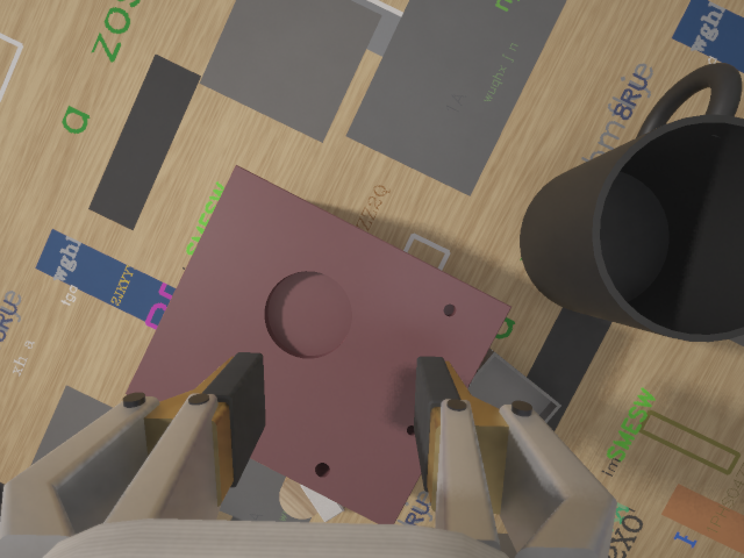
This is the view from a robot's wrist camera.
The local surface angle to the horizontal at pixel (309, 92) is 0 degrees.
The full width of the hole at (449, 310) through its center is 0.2 inches.
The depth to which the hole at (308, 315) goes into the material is 0.2 inches.
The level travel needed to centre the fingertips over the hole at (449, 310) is 1.8 inches.
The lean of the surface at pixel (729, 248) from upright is 0 degrees.
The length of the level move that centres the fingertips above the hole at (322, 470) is 2.0 inches.
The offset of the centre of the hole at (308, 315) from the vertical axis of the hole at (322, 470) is 2.7 inches.
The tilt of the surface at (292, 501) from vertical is 90 degrees.
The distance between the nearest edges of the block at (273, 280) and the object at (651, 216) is 1.4 inches.
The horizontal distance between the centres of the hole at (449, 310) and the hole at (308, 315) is 2.3 inches.
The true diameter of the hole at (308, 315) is 1.5 inches.
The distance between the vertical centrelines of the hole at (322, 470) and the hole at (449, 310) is 3.5 inches.
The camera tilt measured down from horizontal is 87 degrees.
